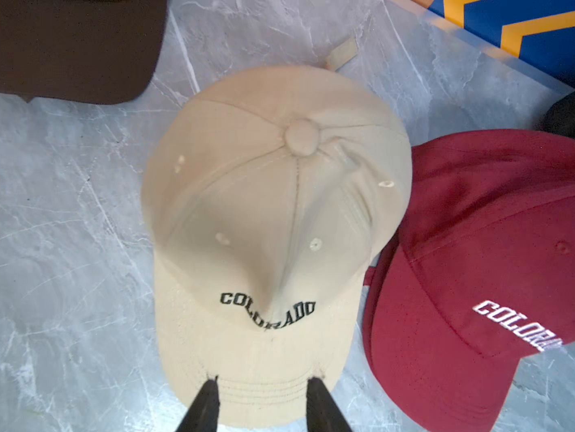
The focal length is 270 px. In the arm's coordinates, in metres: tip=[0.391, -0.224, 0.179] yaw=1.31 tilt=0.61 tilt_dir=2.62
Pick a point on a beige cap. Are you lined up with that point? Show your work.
Beige cap: at (277, 180)
Where the gripper would land if lowered straight down: (237, 326)
Gap right in the picture ≈ 0.010 m
Gap up in the picture ≈ 0.079 m
Picture right, in the arm's axes = (cos(yaw), sin(yaw)) = (cos(1.31), sin(1.31)) = (0.258, 0.966)
Picture up, in the arm's axes = (-sin(yaw), cos(yaw)) = (-0.966, 0.258)
Move = gap right × picture right + gap up × picture up = 0.010 × (0.258, 0.966) + 0.079 × (-0.966, 0.258) = (-0.074, 0.030) m
Target = tip + move = (0.391, -0.224) + (-0.074, 0.030) = (0.317, -0.194) m
Length of the move = √((-0.074)² + 0.030²) = 0.080 m
Lined up (within 0.02 m)? 0.080 ≥ 0.02, so no
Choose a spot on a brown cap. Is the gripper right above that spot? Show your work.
Brown cap: at (69, 49)
Where the gripper would land if lowered straight down: (237, 326)
Gap right in the picture ≈ -0.141 m
Gap up in the picture ≈ 0.212 m
Picture right, in the arm's axes = (cos(yaw), sin(yaw)) = (cos(1.31), sin(1.31)) = (0.258, 0.966)
Picture up, in the arm's axes = (-sin(yaw), cos(yaw)) = (-0.966, 0.258)
Move = gap right × picture right + gap up × picture up = -0.141 × (0.258, 0.966) + 0.212 × (-0.966, 0.258) = (-0.241, -0.082) m
Target = tip + move = (0.391, -0.224) + (-0.241, -0.082) = (0.150, -0.306) m
Length of the move = √((-0.241)² + (-0.082)²) = 0.255 m
Lined up (within 0.02 m)? 0.255 ≥ 0.02, so no
